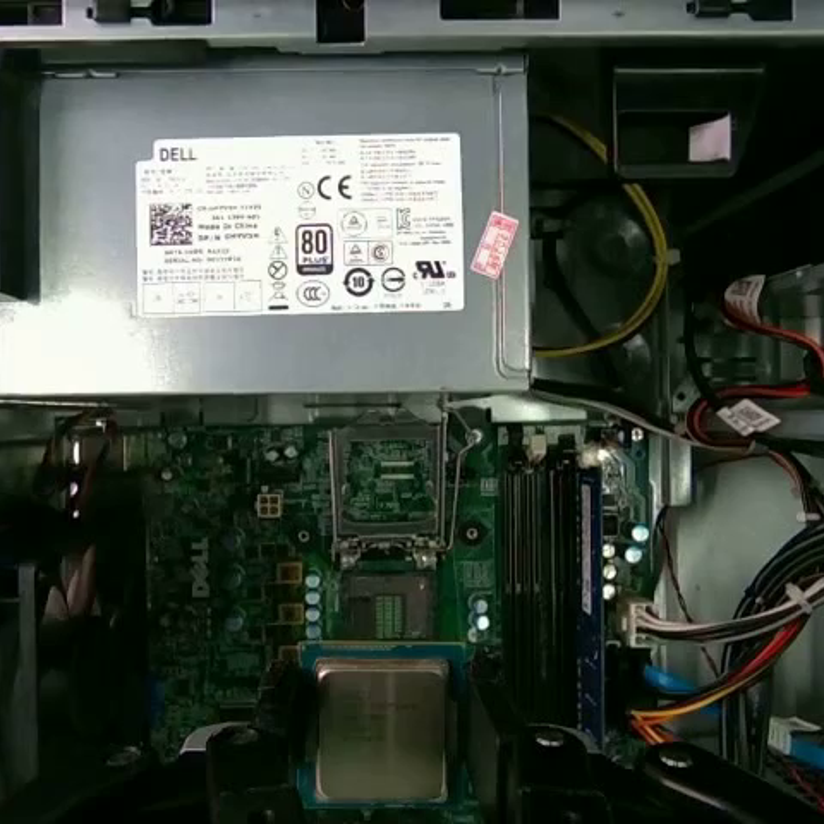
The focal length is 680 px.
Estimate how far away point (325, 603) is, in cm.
30.2
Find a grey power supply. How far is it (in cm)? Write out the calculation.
Location: (277, 225)
Edges: (39, 229), (486, 223)
Apparent size = sqrt((486 - 39)^2 + (229 - 223)^2) = 447 px
Actual size ≈ 10.6 cm
Distance from the camera = focal length * actual size / apparent size = 680 * 10.6 / 447 = 16.1 cm
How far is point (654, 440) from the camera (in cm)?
31.2
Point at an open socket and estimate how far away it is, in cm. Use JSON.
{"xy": [387, 605], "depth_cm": 30.2}
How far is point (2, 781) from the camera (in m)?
0.159
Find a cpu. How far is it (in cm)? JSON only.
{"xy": [381, 730], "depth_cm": 14.9}
